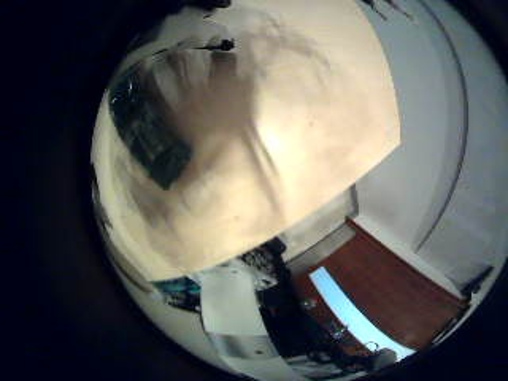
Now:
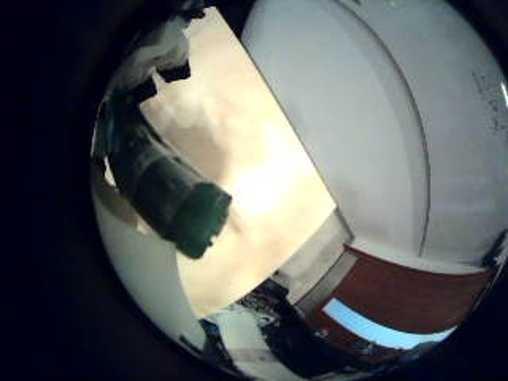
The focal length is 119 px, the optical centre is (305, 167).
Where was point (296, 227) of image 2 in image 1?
[365, 146]
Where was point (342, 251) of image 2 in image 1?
[343, 222]
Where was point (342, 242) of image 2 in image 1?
[345, 213]
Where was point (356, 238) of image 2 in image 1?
[360, 214]
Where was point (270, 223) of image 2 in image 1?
[344, 121]
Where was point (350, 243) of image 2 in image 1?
[352, 217]
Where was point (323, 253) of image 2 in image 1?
[325, 218]
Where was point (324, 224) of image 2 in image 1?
[335, 190]
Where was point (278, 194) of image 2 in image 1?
[360, 88]
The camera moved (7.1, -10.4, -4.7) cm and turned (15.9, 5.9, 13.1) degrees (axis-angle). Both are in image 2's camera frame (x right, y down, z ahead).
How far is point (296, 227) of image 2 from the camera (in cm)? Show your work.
Same point in image 1: (365, 146)
Lens distortion: too large to triangulate
Estimated depth ≈ 18.9 cm
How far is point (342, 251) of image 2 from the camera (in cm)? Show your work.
Same point in image 1: (343, 222)
Lens distortion: too large to triangulate
Estimated depth ≈ 125.3 cm
